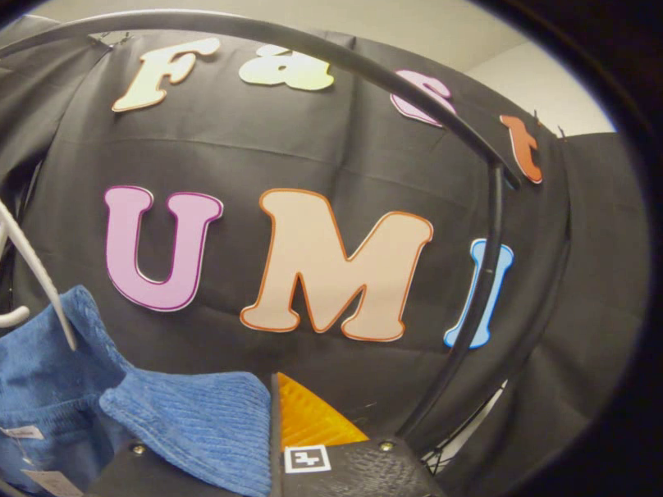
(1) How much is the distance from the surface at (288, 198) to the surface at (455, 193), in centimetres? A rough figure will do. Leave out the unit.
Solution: 38
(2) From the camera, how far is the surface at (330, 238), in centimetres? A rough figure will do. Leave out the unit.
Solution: 46
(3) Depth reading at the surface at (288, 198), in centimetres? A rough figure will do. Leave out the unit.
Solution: 44
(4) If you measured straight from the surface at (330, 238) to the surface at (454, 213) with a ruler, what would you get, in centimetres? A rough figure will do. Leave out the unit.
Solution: 30
